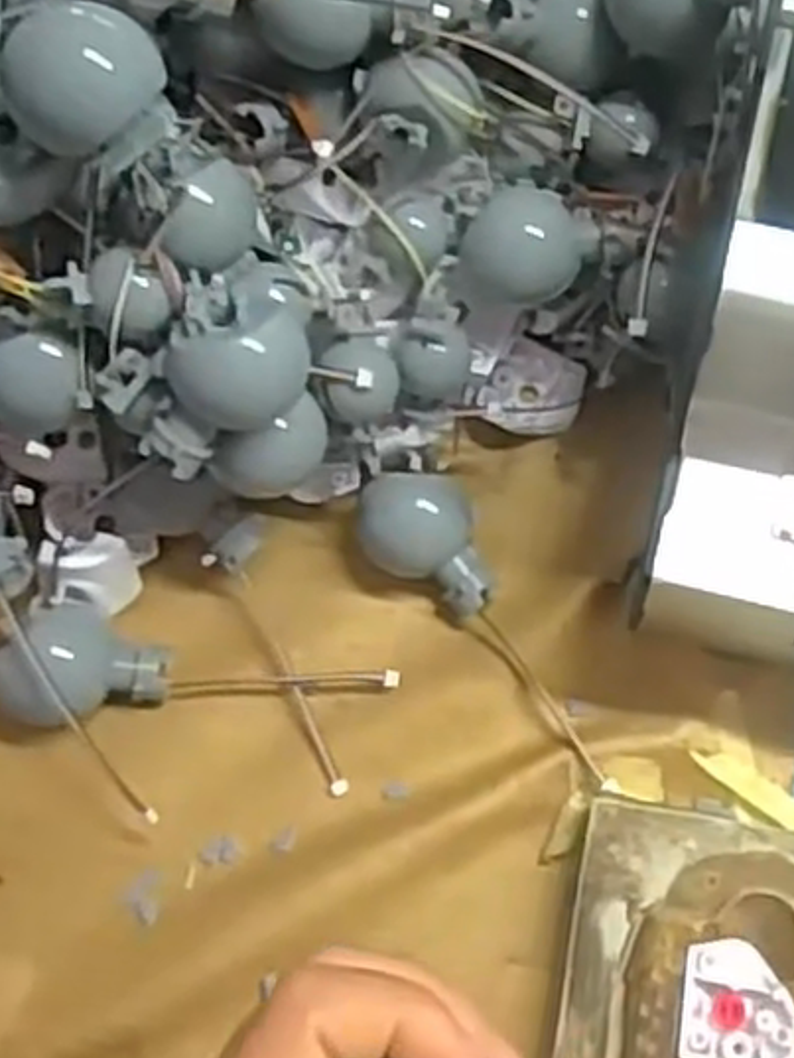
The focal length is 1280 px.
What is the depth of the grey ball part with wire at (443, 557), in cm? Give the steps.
Endpoints: (436, 473), (597, 790)
Real size ≈ 11.0 cm
Size in the image = √((597 − 436)² + (790 − 473)²) = 356 px
Depth = focal length × real size / size in the image = 1280 × 11.0 / 356 = 39.6 cm
